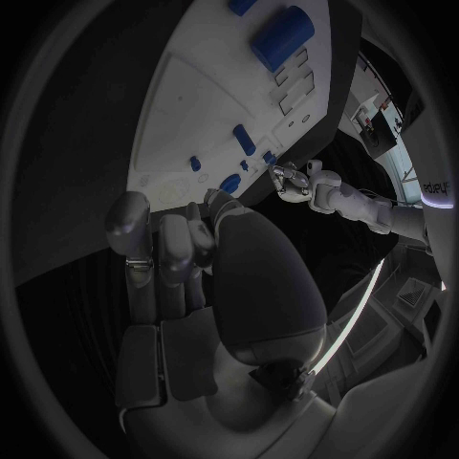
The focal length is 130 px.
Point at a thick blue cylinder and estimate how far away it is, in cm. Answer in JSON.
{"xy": [241, 134], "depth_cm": 15.8}
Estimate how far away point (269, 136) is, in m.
0.238
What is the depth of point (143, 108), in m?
0.088
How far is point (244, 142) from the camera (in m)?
0.158
